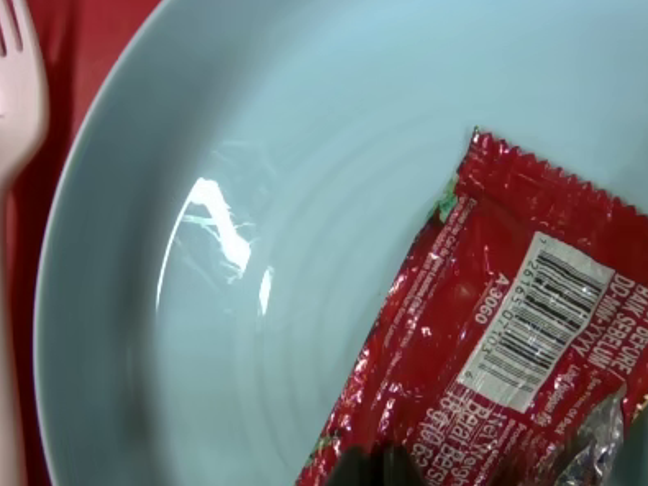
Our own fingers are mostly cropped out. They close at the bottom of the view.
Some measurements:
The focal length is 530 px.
If you compare the white fork and the plate at [299, 94], the one nearest the gripper jaws is the plate.
